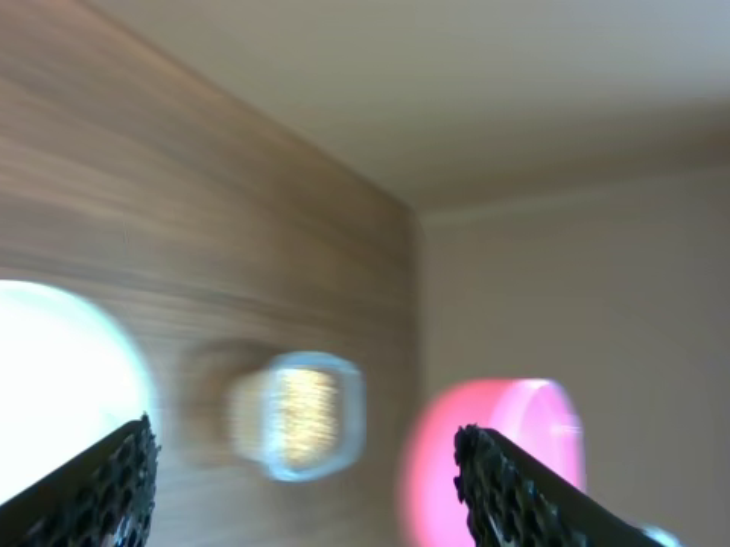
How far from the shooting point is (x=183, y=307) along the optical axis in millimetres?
445

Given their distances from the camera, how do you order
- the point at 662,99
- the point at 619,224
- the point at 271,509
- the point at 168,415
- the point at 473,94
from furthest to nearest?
the point at 619,224 → the point at 662,99 → the point at 473,94 → the point at 271,509 → the point at 168,415

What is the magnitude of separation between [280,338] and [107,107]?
0.30 meters

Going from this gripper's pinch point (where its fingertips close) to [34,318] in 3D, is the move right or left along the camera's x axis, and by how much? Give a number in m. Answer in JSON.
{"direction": "left", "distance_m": 0.169}

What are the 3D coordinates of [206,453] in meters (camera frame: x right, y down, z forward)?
(-0.149, 0.169, 0.449)

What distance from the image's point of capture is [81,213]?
0.36 meters

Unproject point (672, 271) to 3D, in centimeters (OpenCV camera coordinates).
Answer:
(45.9, -0.3, 77.9)

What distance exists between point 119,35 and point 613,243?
29.62 inches

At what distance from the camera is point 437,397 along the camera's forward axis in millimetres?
935

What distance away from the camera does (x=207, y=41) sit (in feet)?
1.46

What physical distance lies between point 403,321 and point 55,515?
82.2 centimetres

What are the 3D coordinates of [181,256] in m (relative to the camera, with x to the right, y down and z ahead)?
(-0.172, -0.016, 0.449)

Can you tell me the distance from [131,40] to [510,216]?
0.69 meters

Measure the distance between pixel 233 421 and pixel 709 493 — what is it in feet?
2.20

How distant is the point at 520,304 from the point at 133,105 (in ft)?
2.27

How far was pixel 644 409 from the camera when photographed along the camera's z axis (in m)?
0.77

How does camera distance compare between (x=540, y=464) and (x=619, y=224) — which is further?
(x=619, y=224)

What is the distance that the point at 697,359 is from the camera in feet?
2.46

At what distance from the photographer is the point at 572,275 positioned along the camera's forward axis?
0.85 m

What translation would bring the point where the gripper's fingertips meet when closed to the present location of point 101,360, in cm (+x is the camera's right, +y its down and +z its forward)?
(-14.3, 1.7, 17.8)

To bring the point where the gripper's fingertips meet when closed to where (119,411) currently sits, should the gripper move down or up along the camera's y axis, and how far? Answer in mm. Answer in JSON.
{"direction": "down", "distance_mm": 51}

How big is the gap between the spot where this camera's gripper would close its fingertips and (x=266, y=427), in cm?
36.4

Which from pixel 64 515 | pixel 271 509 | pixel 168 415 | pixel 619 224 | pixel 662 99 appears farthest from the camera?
pixel 619 224

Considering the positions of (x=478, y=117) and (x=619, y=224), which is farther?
(x=619, y=224)

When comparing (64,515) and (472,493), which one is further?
(472,493)

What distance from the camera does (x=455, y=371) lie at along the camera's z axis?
0.93m

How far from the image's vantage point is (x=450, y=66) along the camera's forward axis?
1.666 feet
